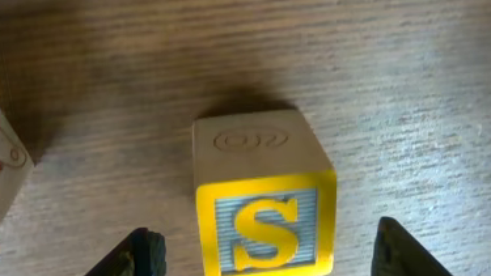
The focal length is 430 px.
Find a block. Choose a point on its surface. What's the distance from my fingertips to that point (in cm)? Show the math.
Where the fingertips would meet: pixel (249, 250), depth ≈ 9.5 cm
Block: pixel (266, 177), depth ≈ 8.9 cm
Forward = object depth − fingertip depth = 8.9 − 9.5 = -0.6 cm
Right of the fingertips ≈ 0.4 cm
Down from the fingertips ≈ -1.8 cm
Straight-line distance = √(forward² + right² + down²) = √((-0.6)² + 0.4² + (-1.8)²) = 1.9 cm
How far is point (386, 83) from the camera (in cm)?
11.7
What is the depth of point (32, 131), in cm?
10.9
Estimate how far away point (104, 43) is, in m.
0.103
